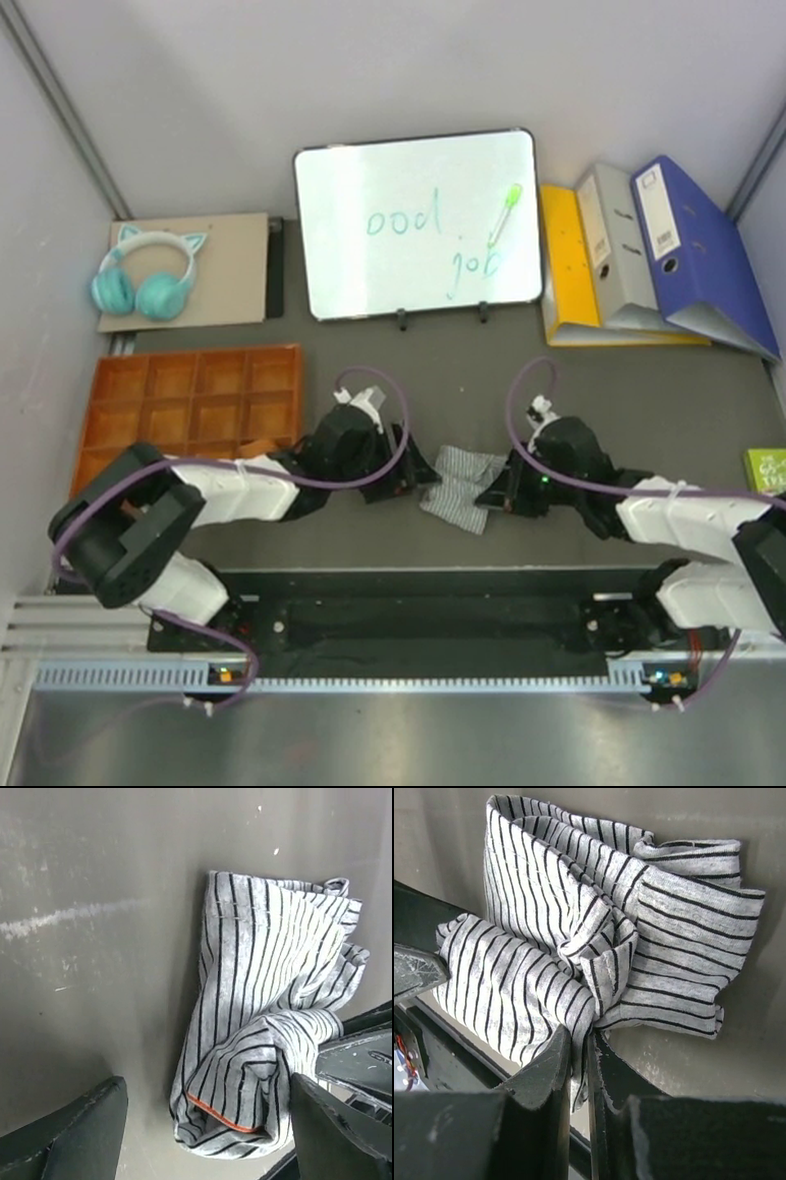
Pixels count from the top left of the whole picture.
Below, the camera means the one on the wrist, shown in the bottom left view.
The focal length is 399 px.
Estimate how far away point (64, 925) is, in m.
0.120
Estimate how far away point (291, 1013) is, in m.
0.171
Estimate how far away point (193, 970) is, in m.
0.163
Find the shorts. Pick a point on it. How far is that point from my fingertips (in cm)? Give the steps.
Where the fingertips would meet: at (205, 1084), depth ≈ 14.9 cm
Shorts: at (263, 980), depth ≈ 16.3 cm
Forward = object depth − fingertip depth = 16.3 − 14.9 = 1.4 cm
Right of the fingertips ≈ 2.4 cm
Down from the fingertips ≈ -4.0 cm
Straight-line distance = √(forward² + right² + down²) = √(1.4² + 2.4² + (-4.0)²) = 4.9 cm
